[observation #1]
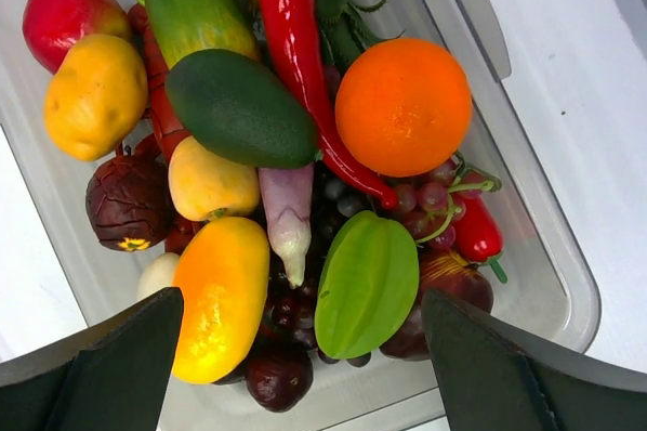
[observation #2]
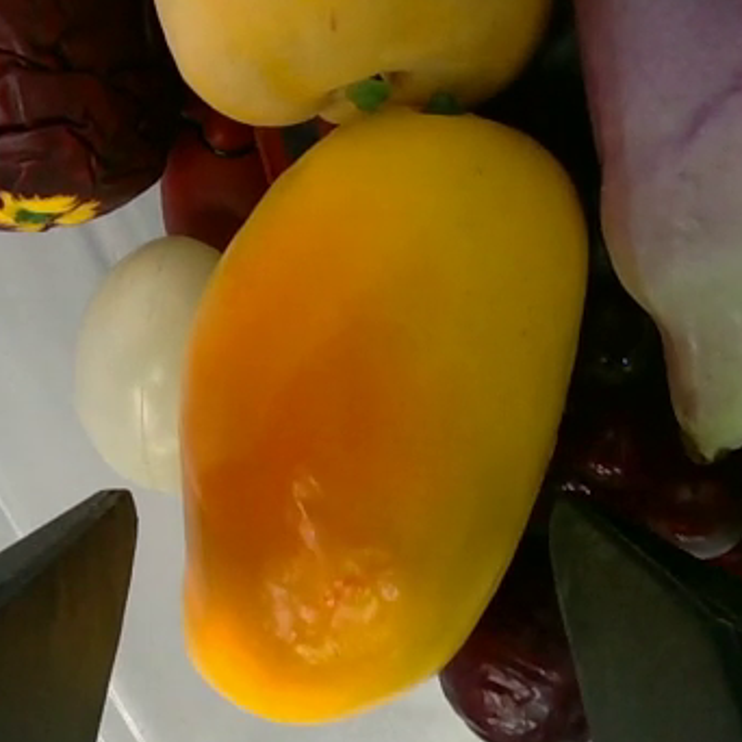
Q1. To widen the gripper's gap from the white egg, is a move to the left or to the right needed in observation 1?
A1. Right

